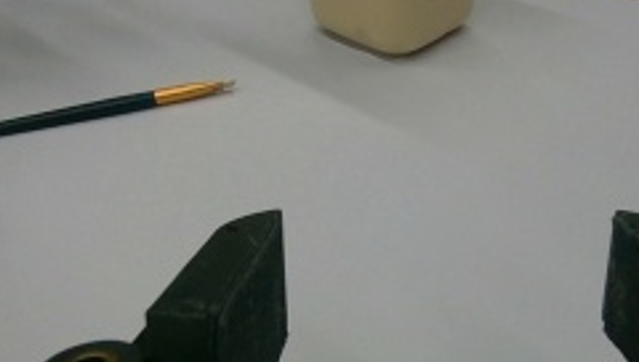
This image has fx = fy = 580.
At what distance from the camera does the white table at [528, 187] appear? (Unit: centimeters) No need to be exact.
About 24 centimeters

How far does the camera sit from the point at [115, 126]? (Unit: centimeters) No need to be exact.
About 30 centimeters

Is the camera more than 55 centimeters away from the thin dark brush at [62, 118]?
Nope

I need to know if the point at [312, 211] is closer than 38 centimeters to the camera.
Yep

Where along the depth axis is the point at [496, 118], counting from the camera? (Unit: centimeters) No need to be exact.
About 29 centimeters

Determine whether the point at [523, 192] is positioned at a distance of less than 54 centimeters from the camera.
Yep

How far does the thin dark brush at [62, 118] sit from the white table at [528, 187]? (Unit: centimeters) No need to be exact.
About 23 centimeters

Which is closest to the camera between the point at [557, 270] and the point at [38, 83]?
The point at [557, 270]

